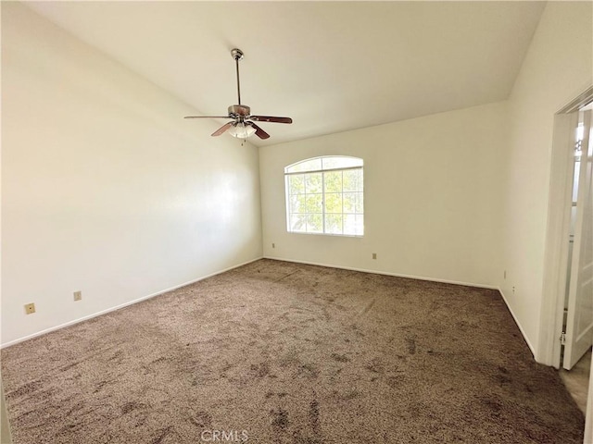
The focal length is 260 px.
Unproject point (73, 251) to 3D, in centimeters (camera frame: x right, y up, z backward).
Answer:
(-269, -35, -312)

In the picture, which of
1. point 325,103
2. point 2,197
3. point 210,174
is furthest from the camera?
point 210,174

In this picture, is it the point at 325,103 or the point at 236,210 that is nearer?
the point at 325,103

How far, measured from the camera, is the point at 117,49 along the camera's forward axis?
3.25m

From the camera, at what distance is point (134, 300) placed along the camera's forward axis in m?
3.70

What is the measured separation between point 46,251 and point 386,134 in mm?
4881

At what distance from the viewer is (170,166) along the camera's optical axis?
4.09 metres

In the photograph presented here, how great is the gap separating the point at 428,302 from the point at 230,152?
4259 millimetres

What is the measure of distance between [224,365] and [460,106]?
14.3 feet

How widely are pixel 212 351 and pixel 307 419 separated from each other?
1154 millimetres

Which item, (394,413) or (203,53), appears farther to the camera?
(203,53)

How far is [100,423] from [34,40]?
3806 mm

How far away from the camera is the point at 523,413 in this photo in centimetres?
165

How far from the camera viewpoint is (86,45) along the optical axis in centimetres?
318

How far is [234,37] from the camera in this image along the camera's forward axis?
280 centimetres

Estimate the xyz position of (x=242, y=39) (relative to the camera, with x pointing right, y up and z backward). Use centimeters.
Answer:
(-59, 199, -281)

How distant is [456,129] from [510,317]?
2.58 m

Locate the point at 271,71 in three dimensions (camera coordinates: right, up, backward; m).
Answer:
(-0.31, 1.89, -3.25)

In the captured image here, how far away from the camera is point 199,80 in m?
3.66

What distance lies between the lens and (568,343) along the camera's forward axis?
79.0 inches

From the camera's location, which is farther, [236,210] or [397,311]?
[236,210]

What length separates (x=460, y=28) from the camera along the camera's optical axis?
2.34 meters

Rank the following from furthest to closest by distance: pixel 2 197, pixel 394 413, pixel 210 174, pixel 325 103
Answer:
pixel 210 174
pixel 325 103
pixel 2 197
pixel 394 413
